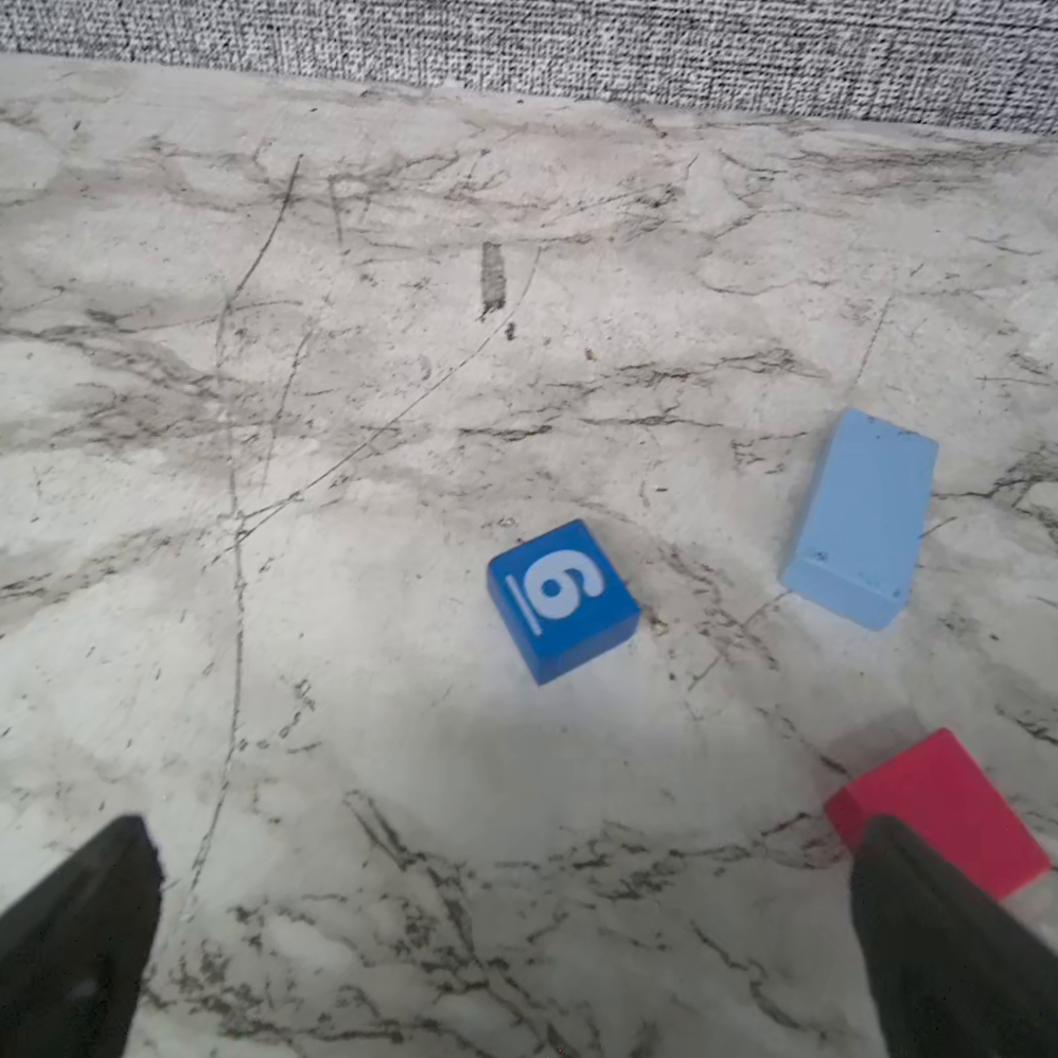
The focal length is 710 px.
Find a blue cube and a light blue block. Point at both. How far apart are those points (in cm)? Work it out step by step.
Blue cube: pixel (557, 591), depth ≈ 18.2 cm
Light blue block: pixel (853, 554), depth ≈ 19.1 cm
Offset across the image ≈ 8.1 cm
Depth offset = 19.1 − 18.2 = 0.9 cm
Distance = √(offset across the image² + depth offset²) = √(8.1² + 0.9²) = 8.1 cm
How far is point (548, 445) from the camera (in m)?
0.230
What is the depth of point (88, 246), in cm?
28.8
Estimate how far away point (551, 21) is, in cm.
39.0
